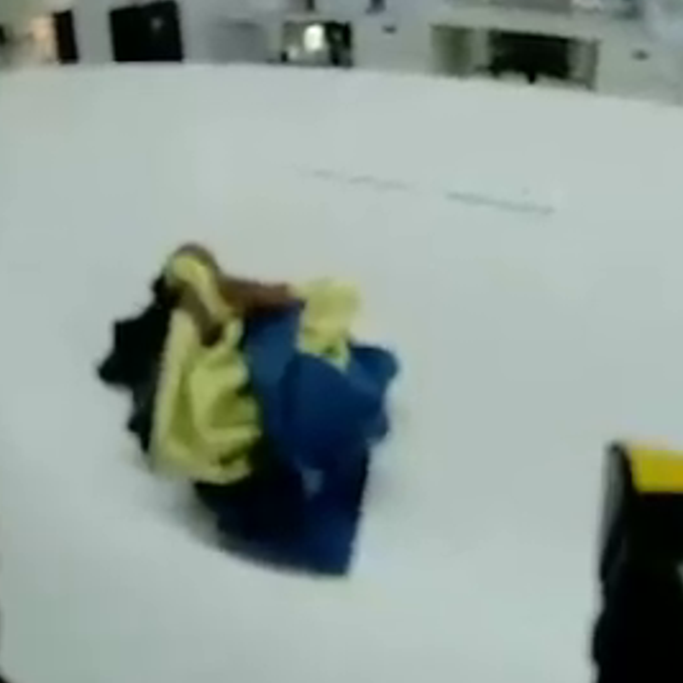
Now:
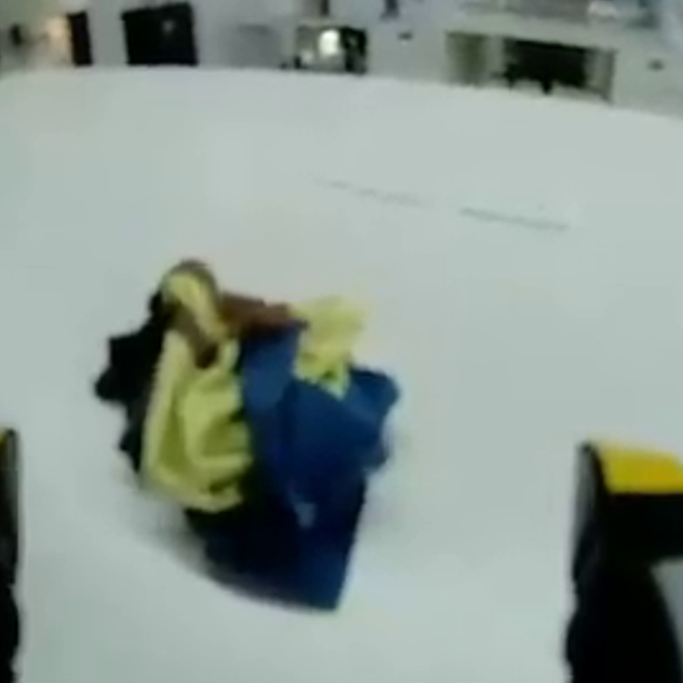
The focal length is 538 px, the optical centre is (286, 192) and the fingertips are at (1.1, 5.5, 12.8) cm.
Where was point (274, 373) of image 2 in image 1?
[278, 349]
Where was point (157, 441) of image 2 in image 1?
[167, 416]
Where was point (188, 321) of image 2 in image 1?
[193, 300]
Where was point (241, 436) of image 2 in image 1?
[249, 409]
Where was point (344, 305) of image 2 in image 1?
[338, 284]
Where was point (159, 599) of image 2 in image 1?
[169, 573]
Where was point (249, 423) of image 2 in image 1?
[256, 396]
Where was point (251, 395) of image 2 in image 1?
[257, 370]
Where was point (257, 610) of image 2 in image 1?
[266, 577]
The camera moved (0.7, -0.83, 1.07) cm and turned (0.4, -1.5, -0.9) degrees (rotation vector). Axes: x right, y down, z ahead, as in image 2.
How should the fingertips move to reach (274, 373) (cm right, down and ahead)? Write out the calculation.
In image 1: (278, 349)
Lens distortion: too large to triangulate
Estimated depth ≈ 26.4 cm
Right of the camera ≈ -0.6 cm
Down from the camera ≈ 9.2 cm
From the fingertips = (right, down, depth) - fingertips = (-0.6, 9.2, 26.4) - (1.1, 5.5, 12.8) = (-1.7, 3.7, 13.6) cm
Between the fingers? no
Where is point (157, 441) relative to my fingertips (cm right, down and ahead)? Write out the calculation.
In image 1: (167, 416)
Lens distortion: too large to triangulate
Estimated depth ≈ 23.1 cm
Right of the camera ≈ -6.1 cm
Down from the camera ≈ 11.8 cm
From the fingertips = (right, down, depth) - fingertips = (-6.1, 11.8, 23.1) - (1.1, 5.5, 12.8) = (-7.2, 6.3, 10.3) cm
Between the fingers? no
